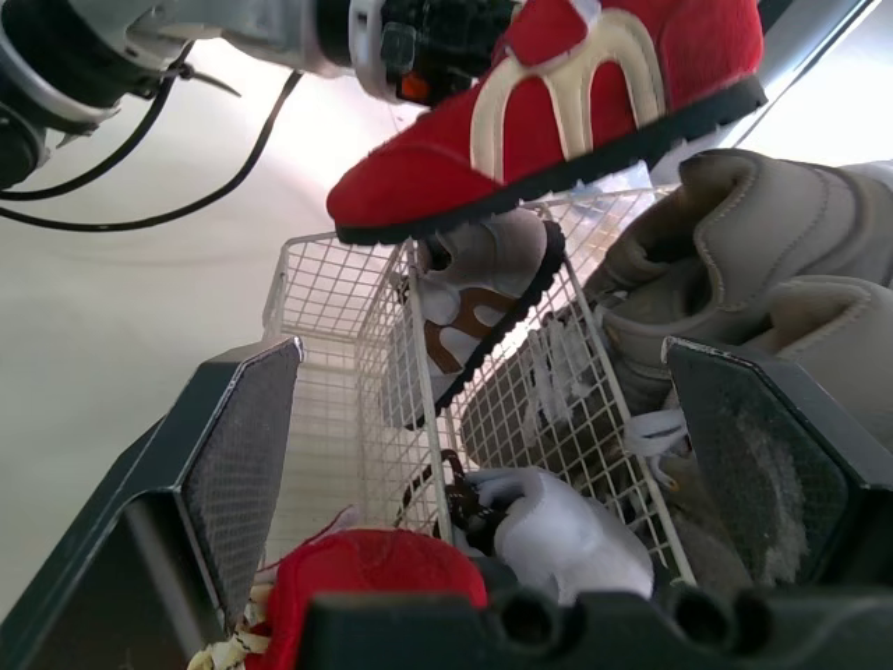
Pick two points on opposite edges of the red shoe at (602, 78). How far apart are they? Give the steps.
Physical size ≈ 12.1 cm
Edges: (374, 151), (761, 28)
Size in pixels = √((761 - 374)² + (151 - 28)²) = 406 px
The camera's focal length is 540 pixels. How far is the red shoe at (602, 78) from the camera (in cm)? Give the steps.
Depth = focal length × physical size / size in pixels = 540 × 12.1 / 406 = 16.1 cm
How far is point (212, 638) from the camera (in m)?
0.068
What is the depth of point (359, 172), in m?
0.194
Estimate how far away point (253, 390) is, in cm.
7.8
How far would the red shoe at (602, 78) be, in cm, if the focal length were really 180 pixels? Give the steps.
Depth = focal length × physical size / size in pixels = 180 × 12.1 / 406 = 5.4 cm
